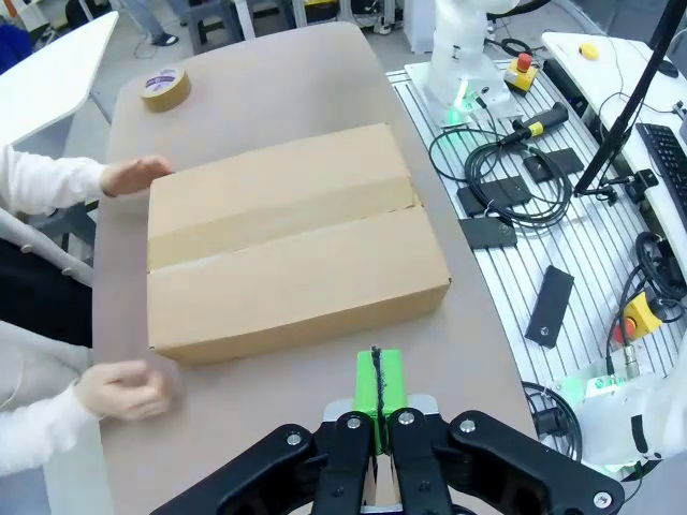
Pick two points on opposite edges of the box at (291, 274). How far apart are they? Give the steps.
Physical span ≈ 26.1 cm
Edges: (263, 150), (307, 342)
Apparent span = √((307 − 263)² + (342 − 150)²) = 197 px
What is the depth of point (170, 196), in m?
0.486
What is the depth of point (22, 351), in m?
0.416
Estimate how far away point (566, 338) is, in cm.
62.0
